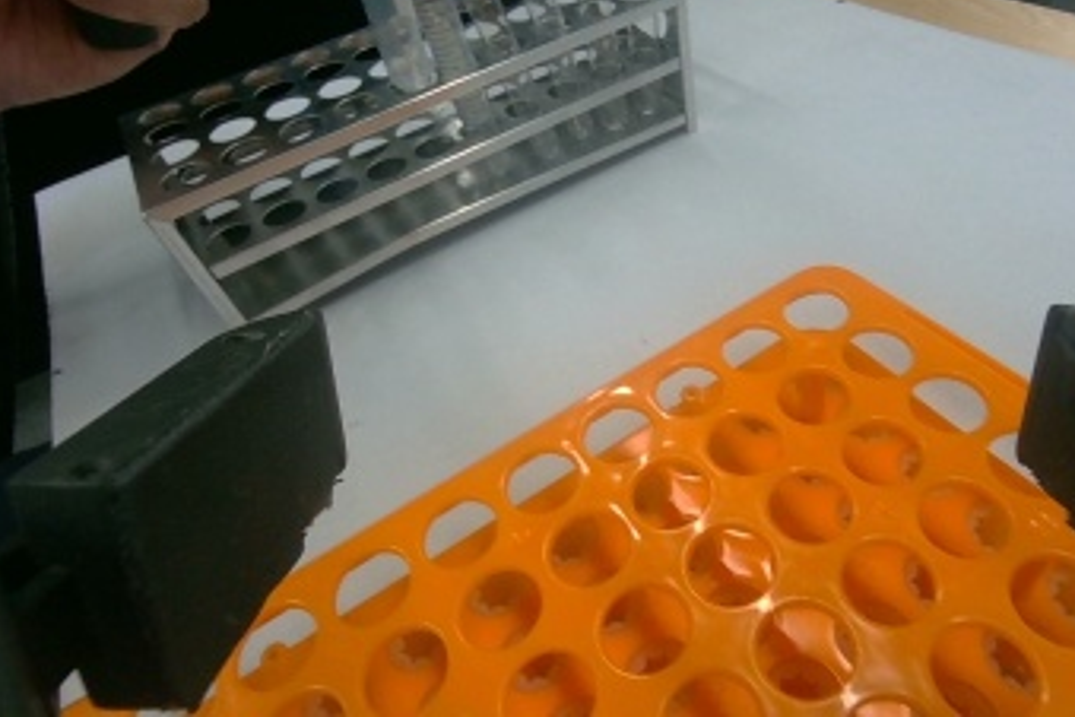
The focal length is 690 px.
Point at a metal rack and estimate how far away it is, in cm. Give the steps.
Location: (353, 191)
Edge pixels: (157, 231), (685, 41)
Size in pixels = √((685 - 157)² + (231 - 41)²) = 561 px
Real size ≈ 24.1 cm
Distance = focal length · real size / size in pixels = 690 · 24.1 / 561 = 29.6 cm
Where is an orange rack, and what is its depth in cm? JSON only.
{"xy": [762, 540], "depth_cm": 14.9}
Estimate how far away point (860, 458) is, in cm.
16.3
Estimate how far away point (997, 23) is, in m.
0.445
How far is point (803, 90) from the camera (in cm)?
38.0
